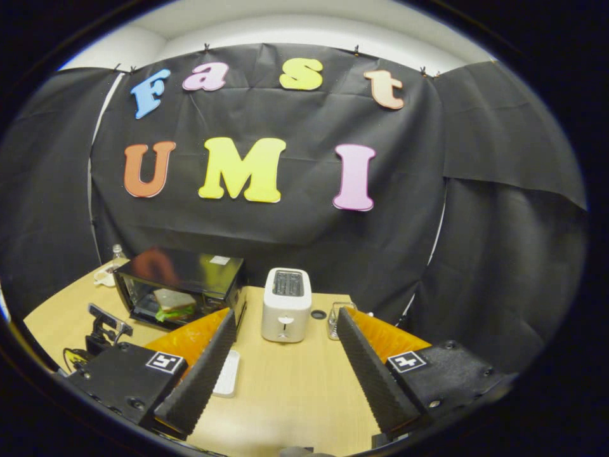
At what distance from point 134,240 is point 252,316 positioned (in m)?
0.77

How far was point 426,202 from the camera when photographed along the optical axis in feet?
2.58

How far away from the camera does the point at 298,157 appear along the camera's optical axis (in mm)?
762

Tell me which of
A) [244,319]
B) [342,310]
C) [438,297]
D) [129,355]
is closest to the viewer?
[129,355]

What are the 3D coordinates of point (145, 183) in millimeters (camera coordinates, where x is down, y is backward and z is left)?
(-248, -721, 732)

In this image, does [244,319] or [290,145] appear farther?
[290,145]

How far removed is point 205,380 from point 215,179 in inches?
32.85

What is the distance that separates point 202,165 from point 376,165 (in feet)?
2.36

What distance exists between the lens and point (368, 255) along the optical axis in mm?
842

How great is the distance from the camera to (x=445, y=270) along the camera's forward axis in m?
0.71

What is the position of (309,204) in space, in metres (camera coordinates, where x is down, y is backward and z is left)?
(-0.108, -0.792, -0.020)

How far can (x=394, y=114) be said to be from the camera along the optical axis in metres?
0.71

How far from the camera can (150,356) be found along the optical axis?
52 millimetres

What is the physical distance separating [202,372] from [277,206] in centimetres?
75.6

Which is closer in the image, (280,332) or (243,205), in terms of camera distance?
(280,332)

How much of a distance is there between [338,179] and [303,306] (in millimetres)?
555

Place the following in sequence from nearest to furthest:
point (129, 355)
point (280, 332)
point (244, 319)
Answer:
point (129, 355), point (280, 332), point (244, 319)

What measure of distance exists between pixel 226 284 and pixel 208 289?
0.155ft

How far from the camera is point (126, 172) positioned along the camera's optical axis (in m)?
0.69

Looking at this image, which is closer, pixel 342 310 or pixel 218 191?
pixel 342 310

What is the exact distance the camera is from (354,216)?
2.639ft

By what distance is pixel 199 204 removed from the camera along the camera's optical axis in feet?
2.54

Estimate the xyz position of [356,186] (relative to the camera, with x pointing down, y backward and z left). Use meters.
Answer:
(-0.185, -0.777, -0.210)
